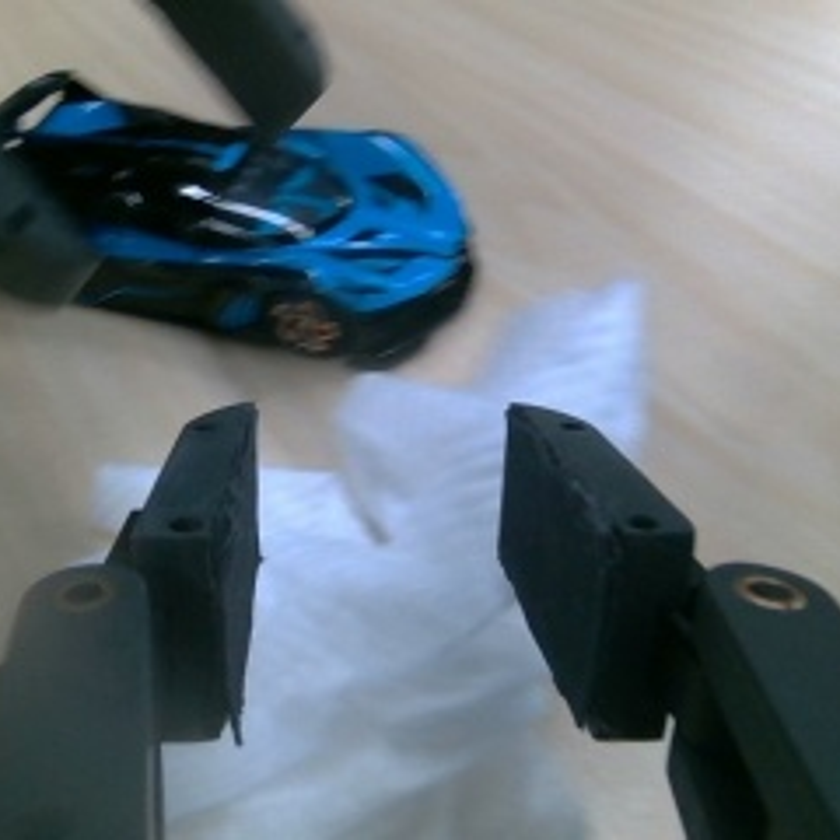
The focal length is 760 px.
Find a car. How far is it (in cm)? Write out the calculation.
Position in the image: (278, 239)
Opposite edges: (203, 327), (238, 130)
Span in pixels = sqrt((238 - 203)**2 + (327 - 130)**2) = 200 px
Actual span ~ 5.4 cm
Distance from the camera = focal length * actual span / span in pixels = 760 * 5.4 / 200 = 20.5 cm
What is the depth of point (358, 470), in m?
0.170
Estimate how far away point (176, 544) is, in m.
0.070
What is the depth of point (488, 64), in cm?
27.6
